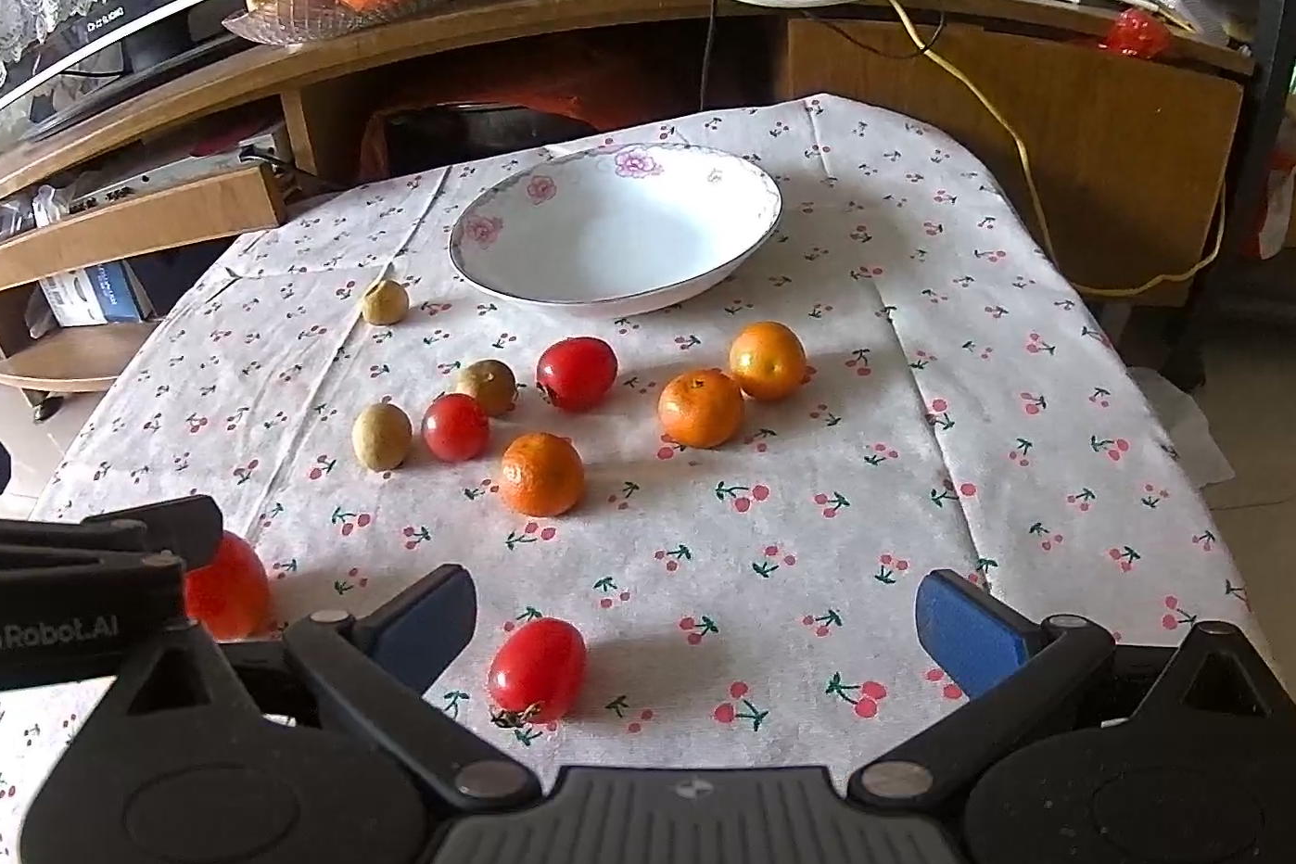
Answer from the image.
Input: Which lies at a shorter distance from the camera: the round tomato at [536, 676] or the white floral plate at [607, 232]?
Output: the round tomato
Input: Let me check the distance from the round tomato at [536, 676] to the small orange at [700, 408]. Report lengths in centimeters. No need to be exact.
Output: 12 centimeters
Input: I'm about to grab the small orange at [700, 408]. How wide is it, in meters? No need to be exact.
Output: 0.03 meters
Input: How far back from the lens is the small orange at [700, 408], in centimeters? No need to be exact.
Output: 26 centimeters
